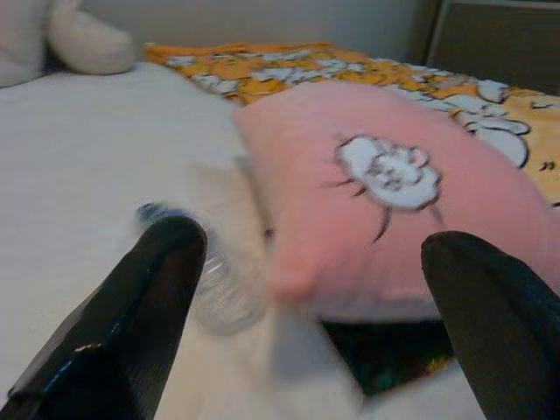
How much farther from the viewer is the spot at (106, 221) than the spot at (215, 401)?
161 millimetres
How much farther from the viewer is the spot at (217, 100) than the spot at (287, 307)?
602 millimetres
How much farther from the viewer is the spot at (182, 75) than the spot at (263, 242)?
574 millimetres
Checking: how far is the spot at (90, 30) from my camera right now?
898 millimetres
distance from the spot at (263, 242) to the spot at (217, 100)?
533 millimetres
